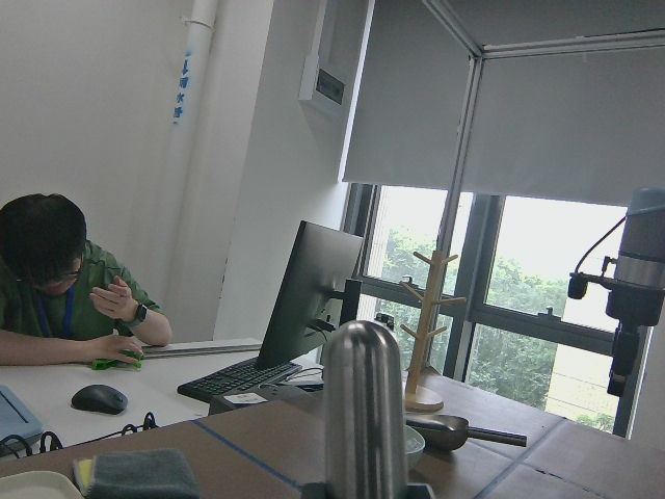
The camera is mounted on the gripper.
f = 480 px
Q: Give me the range from the camera to the spot at [219, 177]. [centimeters]
A: 241 centimetres
Q: Of the two, the spot at [3, 428] and the spot at [28, 362], which one is farther back?
A: the spot at [28, 362]
Q: What is the distance between the camera and the spot at [298, 112] in centimeters?
A: 261 centimetres
Q: Is the spot at [167, 140] further away from the camera than the spot at [216, 454]?
A: yes
Q: How far from the camera would you say the spot at [588, 45] is in centimeters?
A: 119 centimetres
